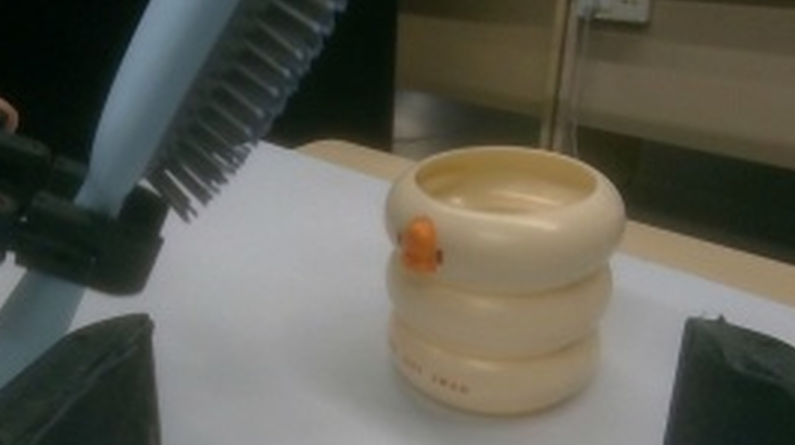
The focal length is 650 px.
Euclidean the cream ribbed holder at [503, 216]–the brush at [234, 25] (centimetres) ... 12.9
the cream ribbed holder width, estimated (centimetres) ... 9.6
